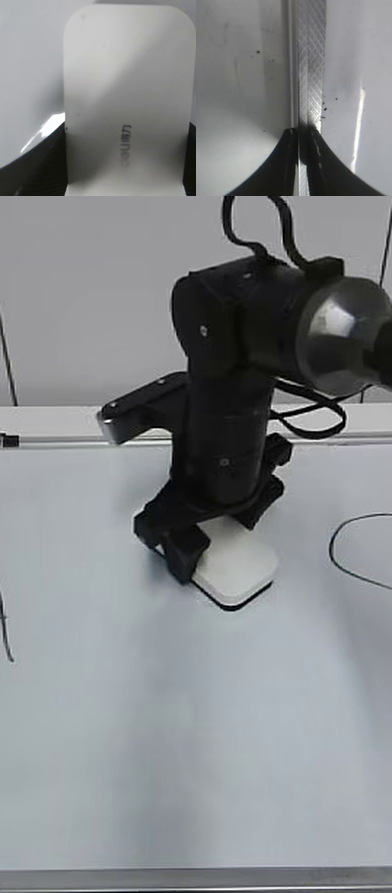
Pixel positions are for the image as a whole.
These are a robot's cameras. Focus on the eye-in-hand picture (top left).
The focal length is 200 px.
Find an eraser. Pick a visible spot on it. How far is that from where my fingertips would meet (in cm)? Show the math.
Where the fingertips would meet: pixel (124, 132), depth ≈ 12.1 cm
Eraser: pixel (128, 102), depth ≈ 9.3 cm
Ahead = object depth − fingertip depth = 9.3 − 12.1 = -2.8 cm
Right of the fingertips ≈ 0.2 cm
Down from the fingertips ≈ -2.0 cm
Total distance = √(ahead² + right² + down²) = √((-2.8)² + 0.2² + (-2.0)²) = 3.4 cm
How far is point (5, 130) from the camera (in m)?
0.15
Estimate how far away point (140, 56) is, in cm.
9.0
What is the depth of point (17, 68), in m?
0.14
